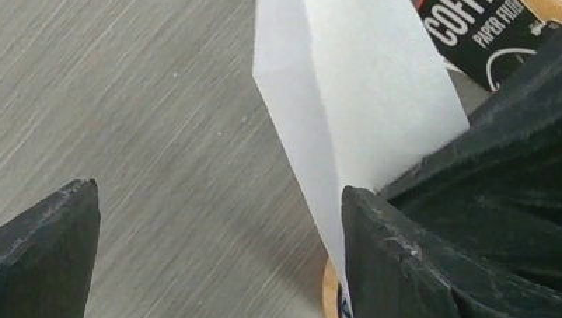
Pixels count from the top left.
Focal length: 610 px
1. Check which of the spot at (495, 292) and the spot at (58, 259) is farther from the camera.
the spot at (58, 259)
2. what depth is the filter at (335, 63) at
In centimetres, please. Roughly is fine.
roughly 13 cm
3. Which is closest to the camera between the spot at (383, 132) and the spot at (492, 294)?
the spot at (492, 294)
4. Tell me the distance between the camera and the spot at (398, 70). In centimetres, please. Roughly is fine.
roughly 13 cm
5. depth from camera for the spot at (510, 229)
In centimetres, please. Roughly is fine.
roughly 13 cm
